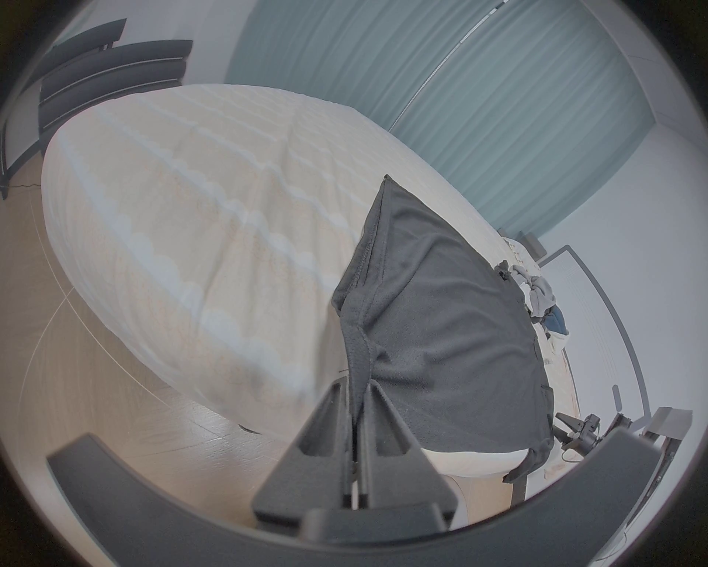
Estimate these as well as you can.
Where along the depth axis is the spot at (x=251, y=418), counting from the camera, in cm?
10.6 centimeters.
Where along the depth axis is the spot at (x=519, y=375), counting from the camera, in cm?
23.0 centimeters.
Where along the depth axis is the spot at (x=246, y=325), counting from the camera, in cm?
10.4 centimeters.
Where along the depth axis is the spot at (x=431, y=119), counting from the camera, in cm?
109.7 centimeters.
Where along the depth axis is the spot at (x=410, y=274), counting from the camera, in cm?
19.7 centimeters.
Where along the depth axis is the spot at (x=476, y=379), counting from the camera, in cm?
17.7 centimeters.
